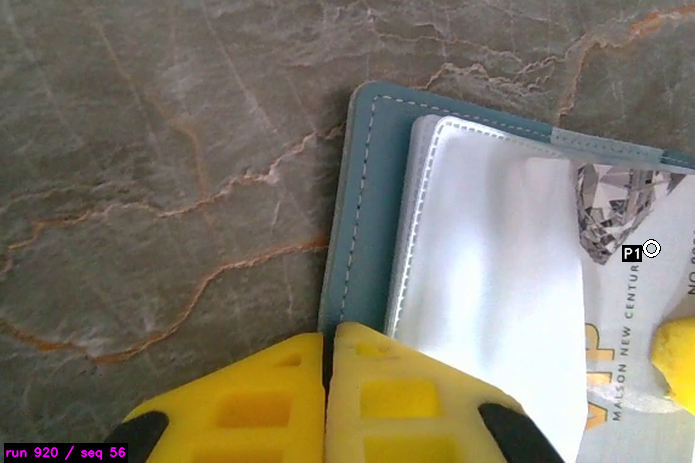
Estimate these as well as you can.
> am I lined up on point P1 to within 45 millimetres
No
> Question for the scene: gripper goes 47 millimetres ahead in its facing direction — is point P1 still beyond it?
No
